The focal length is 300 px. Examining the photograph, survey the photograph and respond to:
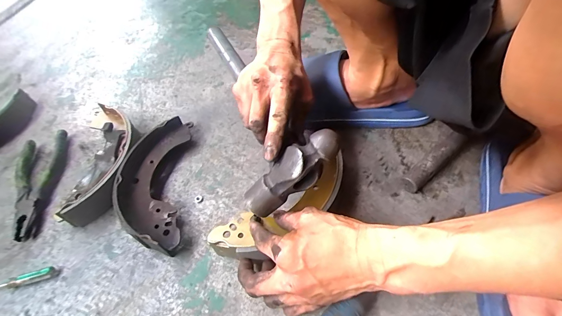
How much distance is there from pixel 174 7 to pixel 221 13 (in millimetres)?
147

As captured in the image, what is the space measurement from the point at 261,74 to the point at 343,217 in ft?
0.570

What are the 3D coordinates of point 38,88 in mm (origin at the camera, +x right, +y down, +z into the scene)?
(-532, -153, 651)

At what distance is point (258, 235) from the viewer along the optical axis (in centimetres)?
30.0

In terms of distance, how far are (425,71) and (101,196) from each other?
0.426 m

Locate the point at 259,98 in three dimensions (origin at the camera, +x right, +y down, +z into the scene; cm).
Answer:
(-2.4, -6.6, 32.7)

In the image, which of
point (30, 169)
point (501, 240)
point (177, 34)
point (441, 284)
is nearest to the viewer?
point (501, 240)

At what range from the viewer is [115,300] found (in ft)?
1.097

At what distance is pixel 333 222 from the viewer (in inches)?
10.99

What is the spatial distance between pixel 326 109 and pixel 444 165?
0.178m

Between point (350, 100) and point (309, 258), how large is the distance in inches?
10.00

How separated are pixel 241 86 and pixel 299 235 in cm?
18.6

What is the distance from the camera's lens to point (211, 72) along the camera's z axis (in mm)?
589

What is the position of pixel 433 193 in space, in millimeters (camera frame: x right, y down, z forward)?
(197, 46, 382)

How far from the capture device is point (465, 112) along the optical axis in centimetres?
20.2

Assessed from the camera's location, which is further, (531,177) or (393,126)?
(393,126)

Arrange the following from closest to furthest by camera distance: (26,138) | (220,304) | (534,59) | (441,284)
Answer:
(534,59), (441,284), (220,304), (26,138)

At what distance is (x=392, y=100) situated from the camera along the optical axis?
44.4cm

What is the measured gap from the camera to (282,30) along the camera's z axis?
0.365m

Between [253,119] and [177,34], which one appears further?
[177,34]

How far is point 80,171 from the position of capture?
464 millimetres

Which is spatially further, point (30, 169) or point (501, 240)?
point (30, 169)

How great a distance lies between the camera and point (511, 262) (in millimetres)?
201
